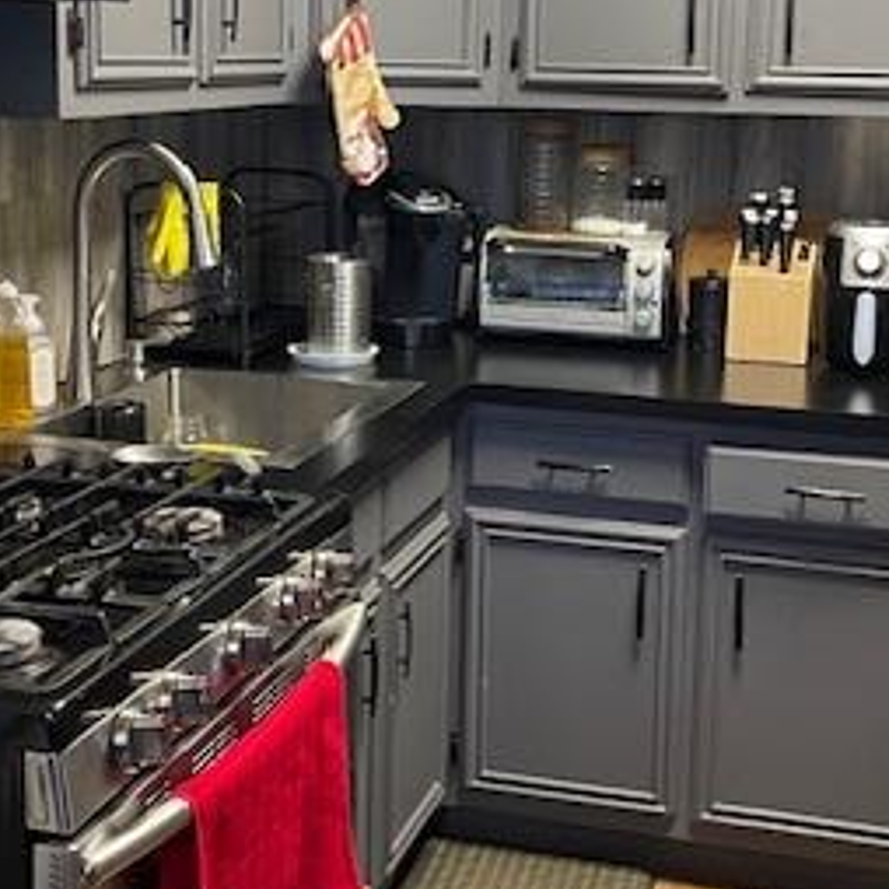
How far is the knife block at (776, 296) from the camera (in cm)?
304.9
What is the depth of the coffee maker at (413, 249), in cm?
313.1
